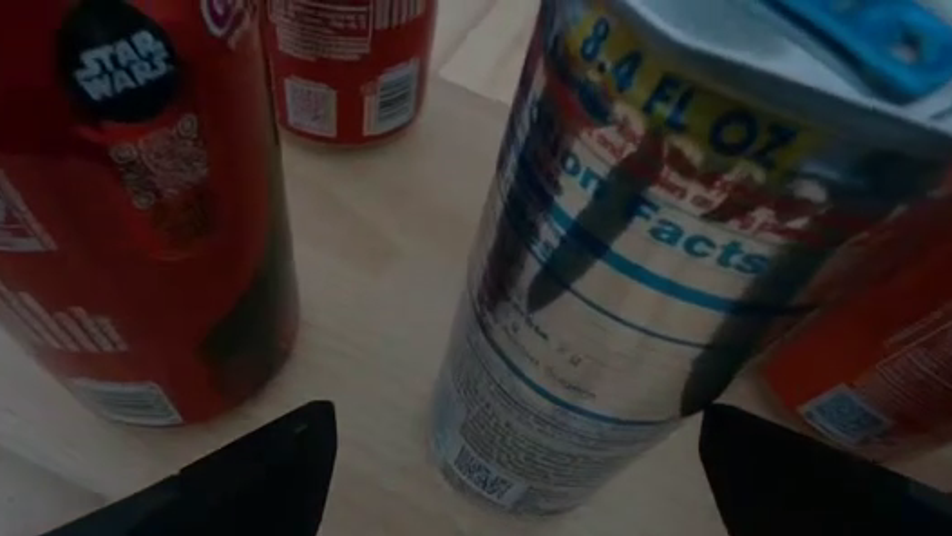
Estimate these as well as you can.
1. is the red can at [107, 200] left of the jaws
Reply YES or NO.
YES
